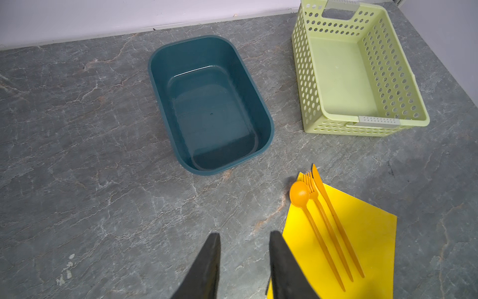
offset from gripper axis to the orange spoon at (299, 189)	Right: 105 millimetres, then down: 109 millimetres.
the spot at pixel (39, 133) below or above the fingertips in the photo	Above.
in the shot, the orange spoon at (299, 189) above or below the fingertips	Above.
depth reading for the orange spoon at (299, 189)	299 millimetres.
